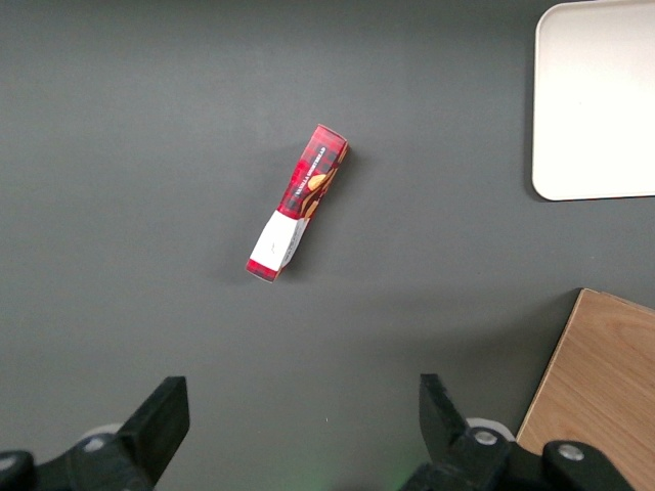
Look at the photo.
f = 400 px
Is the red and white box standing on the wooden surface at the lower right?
No, it is not on the wooden surface.

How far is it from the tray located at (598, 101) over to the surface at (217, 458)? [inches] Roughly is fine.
32 inches

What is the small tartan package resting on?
The tartan package is on a plain grey surface.

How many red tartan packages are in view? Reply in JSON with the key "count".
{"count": 1}

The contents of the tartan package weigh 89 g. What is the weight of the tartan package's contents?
89 g

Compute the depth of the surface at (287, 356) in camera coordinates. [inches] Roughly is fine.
25 inches

